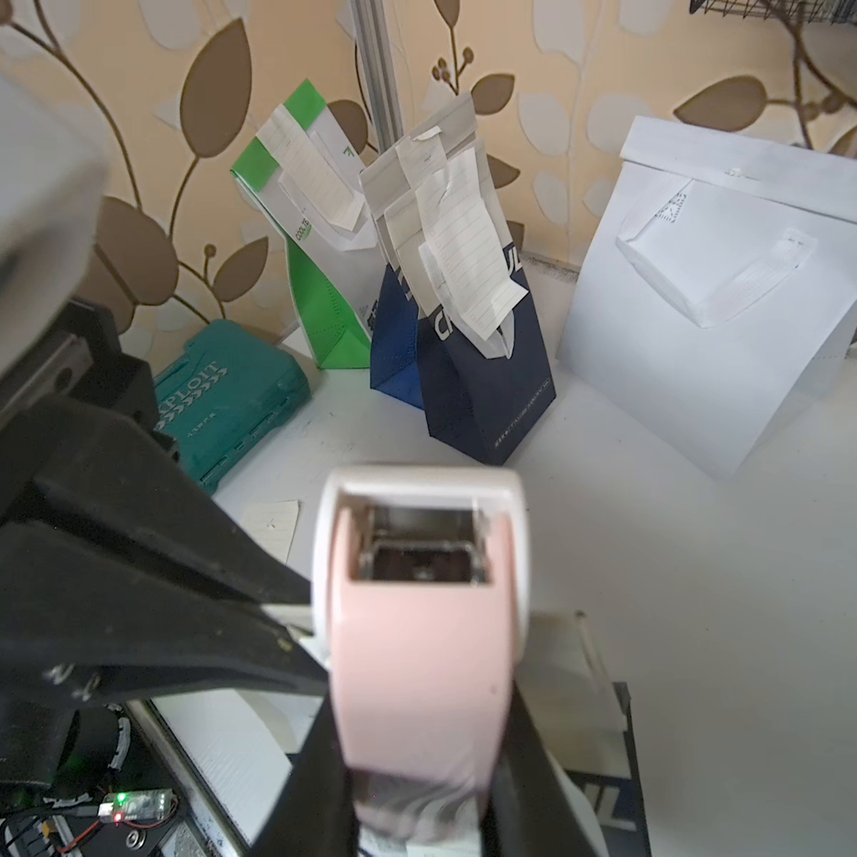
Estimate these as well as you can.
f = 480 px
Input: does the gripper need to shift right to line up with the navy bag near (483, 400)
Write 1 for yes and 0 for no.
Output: 1
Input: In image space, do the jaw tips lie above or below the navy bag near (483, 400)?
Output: below
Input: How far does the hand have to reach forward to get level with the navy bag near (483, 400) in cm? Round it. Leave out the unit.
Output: 37
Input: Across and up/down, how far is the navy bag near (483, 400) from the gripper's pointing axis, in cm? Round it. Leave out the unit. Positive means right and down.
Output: (7, 11)
